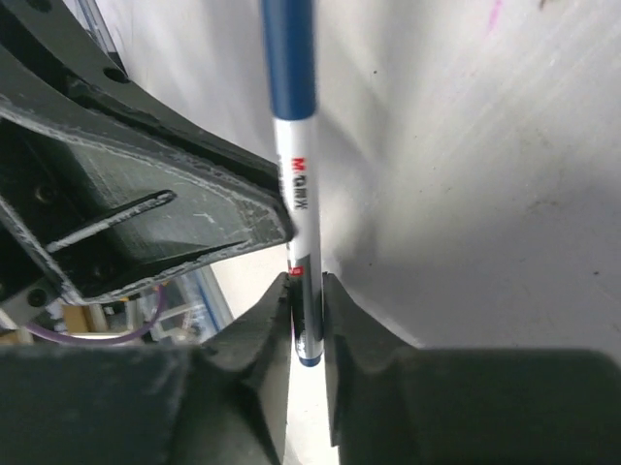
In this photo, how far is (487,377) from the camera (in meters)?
0.033

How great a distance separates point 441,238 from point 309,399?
13.8 centimetres

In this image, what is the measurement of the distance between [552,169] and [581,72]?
0.72 inches

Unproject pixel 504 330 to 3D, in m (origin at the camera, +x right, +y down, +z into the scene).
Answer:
(0.049, 0.024, 0.096)

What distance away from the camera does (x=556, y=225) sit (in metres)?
0.079

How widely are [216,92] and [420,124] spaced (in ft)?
0.464

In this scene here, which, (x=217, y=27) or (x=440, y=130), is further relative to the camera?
(x=217, y=27)

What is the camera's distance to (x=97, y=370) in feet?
0.108

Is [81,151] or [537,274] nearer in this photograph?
[537,274]

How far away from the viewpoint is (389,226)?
121 millimetres

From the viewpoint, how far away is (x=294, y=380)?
0.699 ft

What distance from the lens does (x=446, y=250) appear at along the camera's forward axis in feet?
0.343

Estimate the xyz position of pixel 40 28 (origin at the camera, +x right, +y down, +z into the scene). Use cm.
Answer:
(-8.7, -6.6, 12.0)

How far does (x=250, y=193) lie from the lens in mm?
99

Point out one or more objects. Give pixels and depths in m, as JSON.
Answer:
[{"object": "blue cap", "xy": [289, 58], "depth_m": 0.078}]

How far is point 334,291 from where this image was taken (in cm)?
11.9

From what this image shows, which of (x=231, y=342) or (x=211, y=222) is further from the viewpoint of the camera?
(x=211, y=222)

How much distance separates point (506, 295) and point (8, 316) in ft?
0.485
